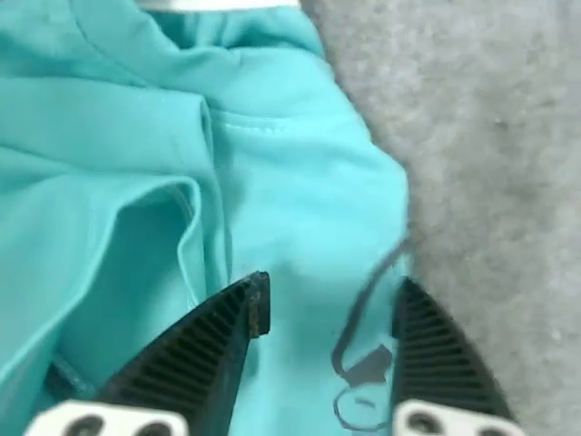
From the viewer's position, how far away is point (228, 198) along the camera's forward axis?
13.9 centimetres

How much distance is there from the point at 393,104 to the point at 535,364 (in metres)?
0.129

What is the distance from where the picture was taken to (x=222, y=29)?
12.2 cm

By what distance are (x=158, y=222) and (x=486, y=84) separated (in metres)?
0.121

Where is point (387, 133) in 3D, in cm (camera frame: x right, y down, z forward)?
(3.1, -3.0, 14.4)

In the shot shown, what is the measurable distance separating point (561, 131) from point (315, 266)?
10.3cm

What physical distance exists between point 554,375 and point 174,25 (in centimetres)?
20.4

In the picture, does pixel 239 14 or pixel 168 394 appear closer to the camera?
pixel 168 394

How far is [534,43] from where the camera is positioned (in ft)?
0.459

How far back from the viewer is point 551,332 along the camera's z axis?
0.174 m

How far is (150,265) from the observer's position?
141 mm

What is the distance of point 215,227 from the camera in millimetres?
138

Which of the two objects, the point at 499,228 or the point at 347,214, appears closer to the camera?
the point at 347,214

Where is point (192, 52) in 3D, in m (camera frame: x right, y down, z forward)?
(-0.031, -0.048, 0.120)

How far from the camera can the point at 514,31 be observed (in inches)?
5.44

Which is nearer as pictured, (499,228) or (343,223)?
(343,223)

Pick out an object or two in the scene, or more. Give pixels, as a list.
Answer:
- teal cloth (119, 228)

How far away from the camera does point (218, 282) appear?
0.143 metres
